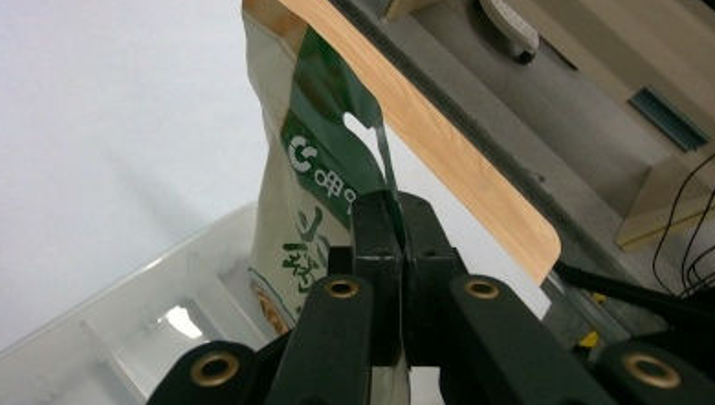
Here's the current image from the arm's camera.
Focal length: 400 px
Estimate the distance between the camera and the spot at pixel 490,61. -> 160.4 cm
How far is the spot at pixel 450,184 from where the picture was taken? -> 37.1 cm
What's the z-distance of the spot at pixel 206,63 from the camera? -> 31.3 cm
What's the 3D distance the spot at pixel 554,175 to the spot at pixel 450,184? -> 120.0 cm
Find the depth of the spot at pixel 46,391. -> 18.6 cm
